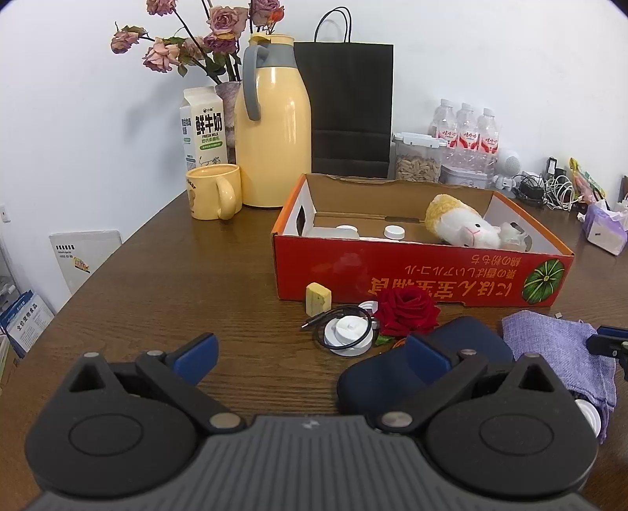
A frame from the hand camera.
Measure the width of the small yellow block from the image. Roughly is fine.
around 2 centimetres
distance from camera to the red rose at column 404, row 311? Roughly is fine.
around 23 centimetres
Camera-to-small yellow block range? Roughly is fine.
around 25 centimetres
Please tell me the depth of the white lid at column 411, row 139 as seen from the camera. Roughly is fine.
around 55 centimetres
